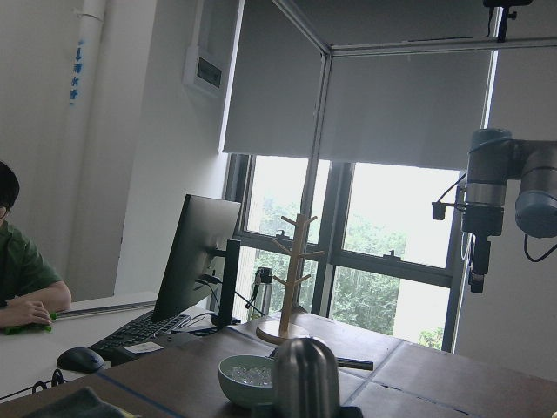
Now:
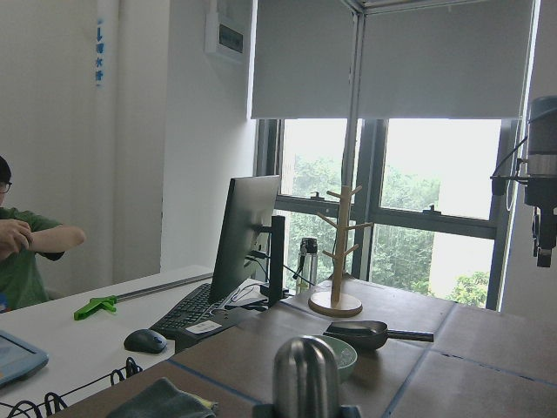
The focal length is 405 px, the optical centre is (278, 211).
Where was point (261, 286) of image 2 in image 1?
[213, 315]
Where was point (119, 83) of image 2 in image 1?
[93, 104]
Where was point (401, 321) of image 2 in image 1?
[346, 353]
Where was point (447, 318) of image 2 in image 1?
[393, 353]
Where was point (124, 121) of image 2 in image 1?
[94, 142]
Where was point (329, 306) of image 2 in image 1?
[277, 334]
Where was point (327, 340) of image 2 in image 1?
[266, 361]
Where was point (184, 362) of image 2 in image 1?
[113, 377]
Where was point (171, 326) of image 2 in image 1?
[111, 347]
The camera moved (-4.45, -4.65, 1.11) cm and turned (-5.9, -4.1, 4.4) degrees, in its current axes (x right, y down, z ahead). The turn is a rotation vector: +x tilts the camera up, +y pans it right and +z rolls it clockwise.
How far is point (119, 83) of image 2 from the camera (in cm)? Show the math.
Match in image 1: (93, 104)
Lens distortion: small
Corrected for the turn = (93, 104) rotated by (5.9, 4.1, -4.4) degrees = (113, 76)
Shift in y = 76 − 83 = -7 px, too small to triangulate
Depth ≈ 252.0 cm
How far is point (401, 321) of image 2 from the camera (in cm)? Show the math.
Match in image 1: (346, 353)
Lens distortion: small
Corrected for the turn = (346, 353) rotated by (5.9, 4.1, -4.4) degrees = (383, 303)
Shift in x = 383 − 401 = -18 px
Pixels from centre = 383 − 278 = 105 px
Depth = (focal length × move right − pixels from centre × move ahead) ÷ shift = (405 × (-4.45) − 105 × 1.11) ÷ (-18) = (-1802.25 − 116.55) ÷ (-18) = -1918.8 ÷ (-18) = 106.6 cm
